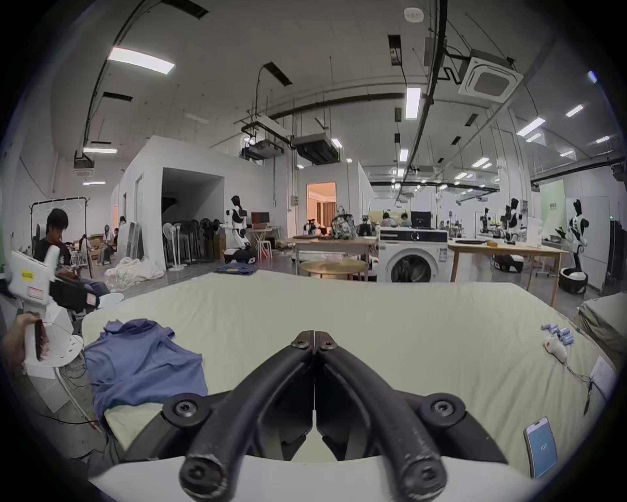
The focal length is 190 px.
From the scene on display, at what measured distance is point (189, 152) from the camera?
3.564 meters

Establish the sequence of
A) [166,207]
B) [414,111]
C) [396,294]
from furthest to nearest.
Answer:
1. [166,207]
2. [414,111]
3. [396,294]

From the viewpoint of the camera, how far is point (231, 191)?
4.961 metres

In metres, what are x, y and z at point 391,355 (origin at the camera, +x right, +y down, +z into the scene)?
(0.205, 0.274, 0.411)

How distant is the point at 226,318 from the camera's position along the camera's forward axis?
23.74 inches

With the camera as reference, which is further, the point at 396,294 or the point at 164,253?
the point at 164,253

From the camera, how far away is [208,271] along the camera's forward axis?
3539 millimetres

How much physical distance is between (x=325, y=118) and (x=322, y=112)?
441mm

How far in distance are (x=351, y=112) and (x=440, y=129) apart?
163.94 inches

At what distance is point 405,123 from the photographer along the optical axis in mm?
5988

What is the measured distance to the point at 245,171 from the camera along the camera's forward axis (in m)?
5.397

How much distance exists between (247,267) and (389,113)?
25.370 ft

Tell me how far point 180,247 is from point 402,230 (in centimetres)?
491.4

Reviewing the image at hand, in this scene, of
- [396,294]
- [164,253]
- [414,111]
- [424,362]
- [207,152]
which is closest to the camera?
[424,362]

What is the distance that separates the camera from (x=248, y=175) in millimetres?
5523

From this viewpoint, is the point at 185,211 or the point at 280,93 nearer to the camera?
the point at 280,93

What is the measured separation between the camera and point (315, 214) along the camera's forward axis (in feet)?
22.896

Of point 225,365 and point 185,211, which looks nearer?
point 225,365

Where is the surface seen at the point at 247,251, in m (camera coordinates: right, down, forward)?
(-1.423, 0.006, 3.839)

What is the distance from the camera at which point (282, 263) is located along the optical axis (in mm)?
4119

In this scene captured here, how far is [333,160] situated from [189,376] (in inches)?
271.23

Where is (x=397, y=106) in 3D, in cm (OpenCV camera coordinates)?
(307.9, -527.5, 495.5)

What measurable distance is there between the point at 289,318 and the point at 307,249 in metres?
1.233
